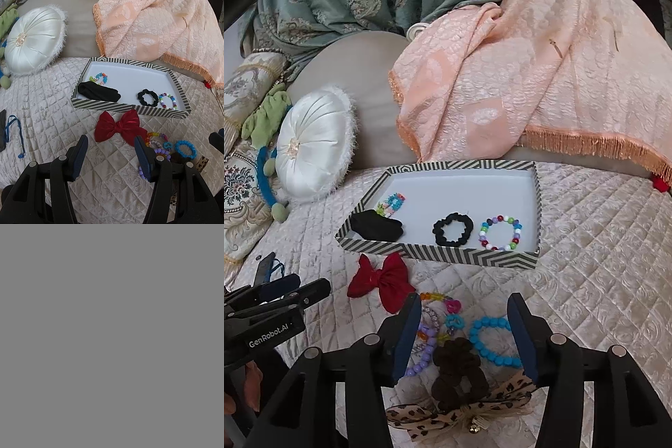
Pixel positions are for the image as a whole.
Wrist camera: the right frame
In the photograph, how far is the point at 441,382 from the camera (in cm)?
16.0

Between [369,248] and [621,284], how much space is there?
0.378 meters

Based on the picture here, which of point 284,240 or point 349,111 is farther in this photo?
point 349,111

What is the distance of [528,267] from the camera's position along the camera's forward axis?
0.254 metres

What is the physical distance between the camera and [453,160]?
0.502 m

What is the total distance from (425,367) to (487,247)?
177 mm

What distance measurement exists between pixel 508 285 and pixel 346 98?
653mm

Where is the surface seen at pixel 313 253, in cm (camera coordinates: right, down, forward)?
(-28.7, 5.5, 38.8)

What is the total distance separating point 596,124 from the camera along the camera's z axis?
32.7 centimetres

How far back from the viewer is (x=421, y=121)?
0.481m

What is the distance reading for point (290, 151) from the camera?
52.3 centimetres

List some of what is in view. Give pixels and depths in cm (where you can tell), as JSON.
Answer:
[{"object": "bead bracelet", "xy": [501, 232]}, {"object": "purple beads", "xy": [425, 357], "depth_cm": 18.8}, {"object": "black cloth", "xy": [378, 226], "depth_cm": 34.6}, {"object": "black scrunchie", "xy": [453, 229], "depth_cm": 33.7}, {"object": "small bracelet", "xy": [392, 203]}]

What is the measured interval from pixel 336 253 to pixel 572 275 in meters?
0.398

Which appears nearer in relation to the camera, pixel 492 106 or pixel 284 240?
pixel 492 106

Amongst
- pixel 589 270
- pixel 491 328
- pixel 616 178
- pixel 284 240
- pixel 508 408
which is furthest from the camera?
pixel 284 240

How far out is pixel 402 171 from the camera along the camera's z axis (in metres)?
0.488

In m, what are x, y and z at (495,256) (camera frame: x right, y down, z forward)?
(0.058, 0.040, 0.255)

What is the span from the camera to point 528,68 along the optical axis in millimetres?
330
